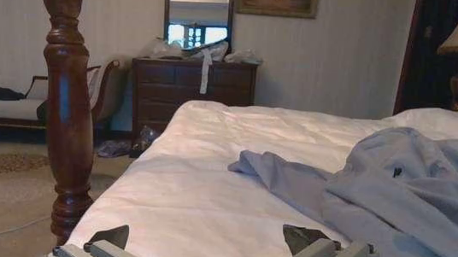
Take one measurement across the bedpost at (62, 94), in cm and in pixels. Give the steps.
Real span ≈ 7.8 cm
Edge pixels: (48, 95), (87, 93)
Span in the image = √((87 − 48)² + (95 − 93)²) = 39 px
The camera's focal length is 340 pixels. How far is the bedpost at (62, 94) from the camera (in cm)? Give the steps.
Distance from the camera = focal length × real span ÷ span in the image = 340 × 7.8 ÷ 39 = 68.0 cm
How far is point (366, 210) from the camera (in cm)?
38.1
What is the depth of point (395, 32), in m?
3.431
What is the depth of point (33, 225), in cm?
168.6
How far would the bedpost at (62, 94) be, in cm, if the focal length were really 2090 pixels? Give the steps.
Distance from the camera = focal length × real span ÷ span in the image = 2090 × 7.8 ÷ 39 = 418.0 cm
